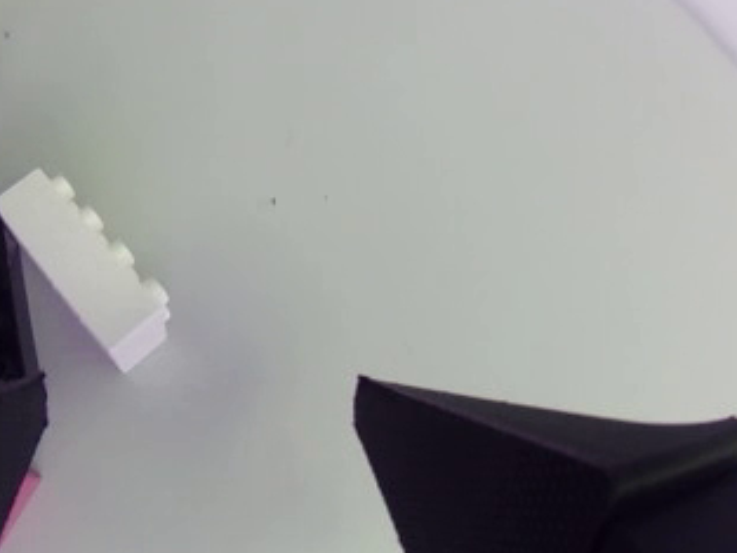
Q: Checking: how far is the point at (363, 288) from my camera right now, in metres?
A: approx. 0.193 metres
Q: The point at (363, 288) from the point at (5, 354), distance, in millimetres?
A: approx. 122 millimetres
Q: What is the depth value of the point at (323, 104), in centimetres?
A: approx. 21.9 centimetres
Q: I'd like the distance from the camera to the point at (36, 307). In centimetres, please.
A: approx. 15.5 centimetres
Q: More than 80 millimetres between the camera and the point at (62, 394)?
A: yes
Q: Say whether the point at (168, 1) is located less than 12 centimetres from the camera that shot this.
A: no
